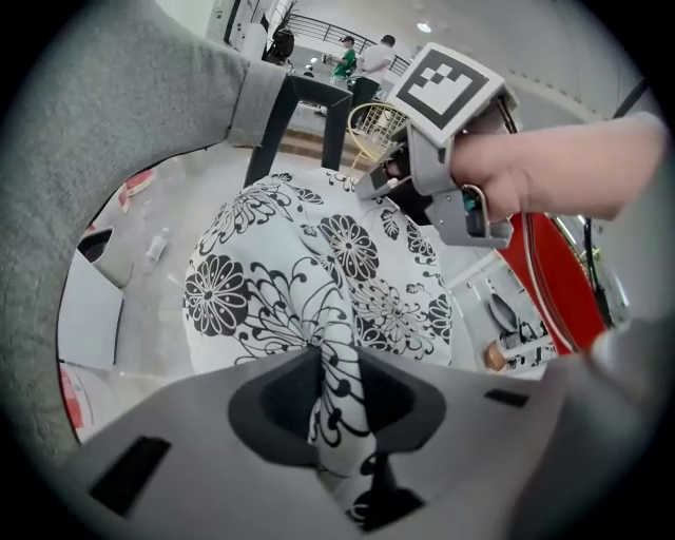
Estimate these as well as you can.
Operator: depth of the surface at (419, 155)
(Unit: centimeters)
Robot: 9.4 cm
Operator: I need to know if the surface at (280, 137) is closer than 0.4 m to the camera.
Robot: Yes
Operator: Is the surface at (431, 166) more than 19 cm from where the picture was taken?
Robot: No
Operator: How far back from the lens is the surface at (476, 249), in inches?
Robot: 73.6 in
